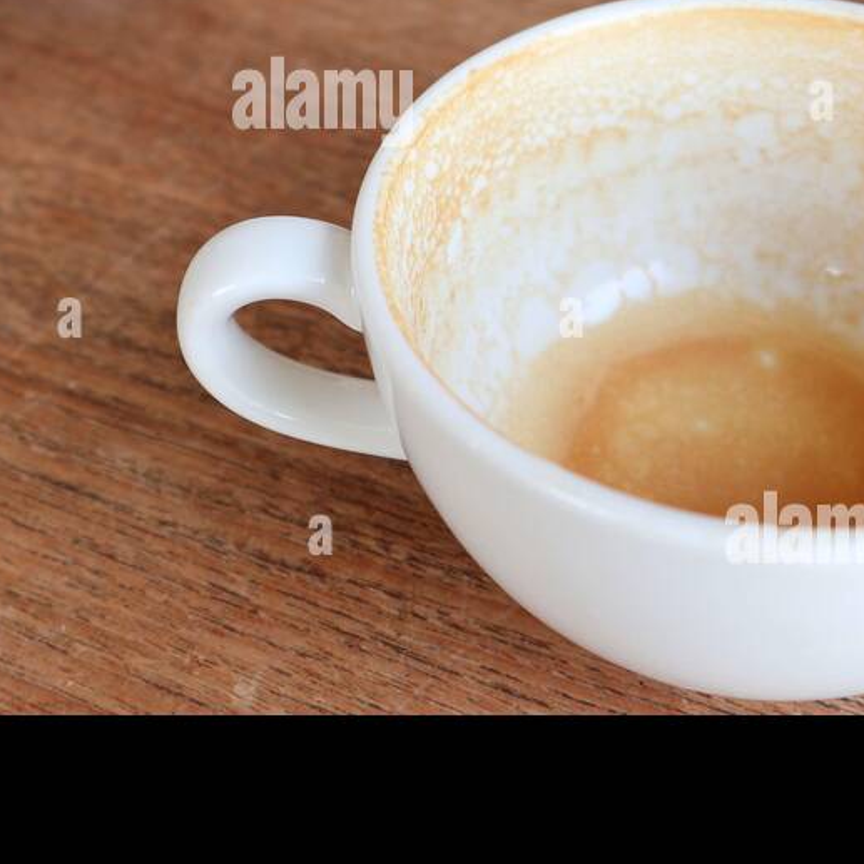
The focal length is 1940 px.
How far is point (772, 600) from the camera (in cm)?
20.1
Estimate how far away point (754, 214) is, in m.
0.285
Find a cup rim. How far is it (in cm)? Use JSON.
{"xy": [706, 525], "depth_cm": 19.9}
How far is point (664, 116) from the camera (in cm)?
27.6
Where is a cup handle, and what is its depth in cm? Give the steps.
Pixel: (263, 366)
Endpoints: (226, 228), (343, 450)
Span in the image = √((343 − 226)² + (450 − 228)²) = 251 px
Physical span ≈ 3.1 cm
Distance from the camera = focal length × physical span / span in the image = 1940 × 3.1 / 251 = 24.0 cm
